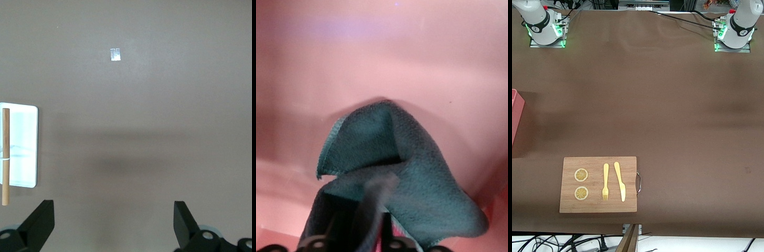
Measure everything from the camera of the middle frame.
**how much the gripper must go left-right, up-down and front-back for touching the cloth at <415, 176>?
(A) left: 34 mm, then up: 36 mm, then back: 4 mm (B) right: 34 mm, then up: 36 mm, then back: 4 mm (C) left: 34 mm, then down: 36 mm, then back: 4 mm (D) right: 34 mm, then down: 36 mm, then back: 4 mm**
(B) right: 34 mm, then up: 36 mm, then back: 4 mm

